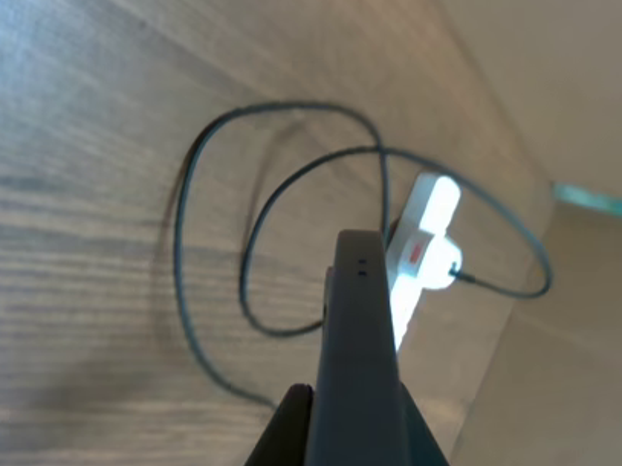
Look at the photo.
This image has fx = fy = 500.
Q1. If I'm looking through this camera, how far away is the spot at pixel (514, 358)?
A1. 80.7 centimetres.

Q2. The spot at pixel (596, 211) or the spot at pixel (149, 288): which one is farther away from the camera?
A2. The spot at pixel (596, 211).

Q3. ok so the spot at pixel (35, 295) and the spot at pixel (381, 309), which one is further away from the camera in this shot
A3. The spot at pixel (35, 295).

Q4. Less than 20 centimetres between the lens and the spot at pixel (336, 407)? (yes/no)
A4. Yes.

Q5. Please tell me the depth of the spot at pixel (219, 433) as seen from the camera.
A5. 39.6 centimetres.

